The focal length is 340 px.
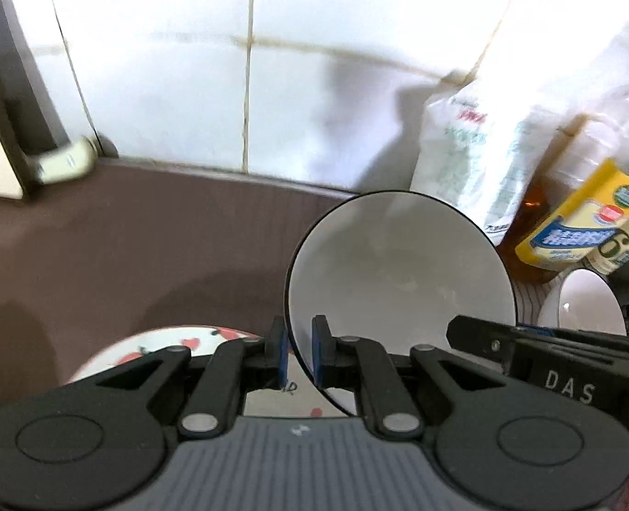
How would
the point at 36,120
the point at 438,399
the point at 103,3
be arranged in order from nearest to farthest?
the point at 438,399
the point at 103,3
the point at 36,120

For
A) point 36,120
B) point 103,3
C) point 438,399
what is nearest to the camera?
point 438,399

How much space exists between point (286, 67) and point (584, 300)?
1.045ft

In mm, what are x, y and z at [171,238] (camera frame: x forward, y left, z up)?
(258, 115, 14)

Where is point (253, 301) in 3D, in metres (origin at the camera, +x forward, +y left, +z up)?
(0.249, 0.045, -0.034)

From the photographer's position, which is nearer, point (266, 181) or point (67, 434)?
point (67, 434)

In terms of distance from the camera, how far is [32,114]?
0.217 metres

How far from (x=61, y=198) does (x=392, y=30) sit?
0.304 meters

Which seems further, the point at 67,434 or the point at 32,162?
the point at 32,162

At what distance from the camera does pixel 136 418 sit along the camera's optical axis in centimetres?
5.8

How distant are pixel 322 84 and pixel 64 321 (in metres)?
0.259

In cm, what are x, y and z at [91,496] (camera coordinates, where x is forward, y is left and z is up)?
(3.6, 3.6, -4.0)

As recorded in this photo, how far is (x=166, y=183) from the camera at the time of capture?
0.279 metres

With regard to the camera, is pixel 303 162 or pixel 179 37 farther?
pixel 303 162

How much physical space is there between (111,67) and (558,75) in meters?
0.300

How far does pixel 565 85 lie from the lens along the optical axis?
0.151m

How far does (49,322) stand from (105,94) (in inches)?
7.33

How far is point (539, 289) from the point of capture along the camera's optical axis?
0.943 ft

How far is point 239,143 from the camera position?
26.5cm

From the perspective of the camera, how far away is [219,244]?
26.4cm

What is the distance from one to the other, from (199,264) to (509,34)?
10.39 inches

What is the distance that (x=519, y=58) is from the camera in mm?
147

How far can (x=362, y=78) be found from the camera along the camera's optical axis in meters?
0.200
